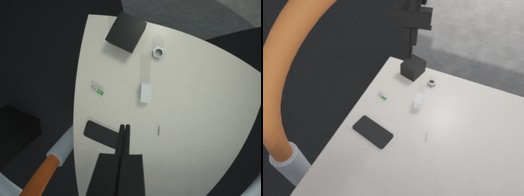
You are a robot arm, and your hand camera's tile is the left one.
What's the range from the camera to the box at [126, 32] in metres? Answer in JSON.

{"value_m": 0.275}

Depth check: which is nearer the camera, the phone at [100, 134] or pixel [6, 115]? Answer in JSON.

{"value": "phone at [100, 134]"}

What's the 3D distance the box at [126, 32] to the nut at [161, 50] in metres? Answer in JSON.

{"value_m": 0.115}

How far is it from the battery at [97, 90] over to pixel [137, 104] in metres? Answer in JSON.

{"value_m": 0.130}

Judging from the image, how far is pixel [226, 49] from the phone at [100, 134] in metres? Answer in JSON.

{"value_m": 1.663}

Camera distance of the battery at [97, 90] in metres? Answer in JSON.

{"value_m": 0.369}

